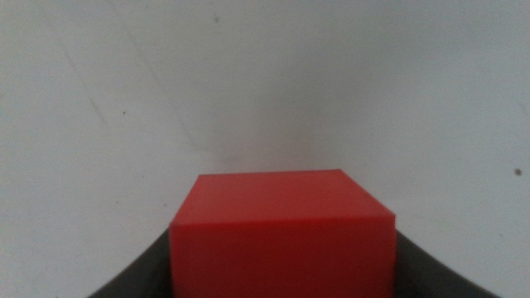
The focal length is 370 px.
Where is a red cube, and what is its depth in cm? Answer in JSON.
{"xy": [281, 232], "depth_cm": 9.6}
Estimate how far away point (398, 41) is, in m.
0.155
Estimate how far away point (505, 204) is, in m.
0.173
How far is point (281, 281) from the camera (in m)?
0.097
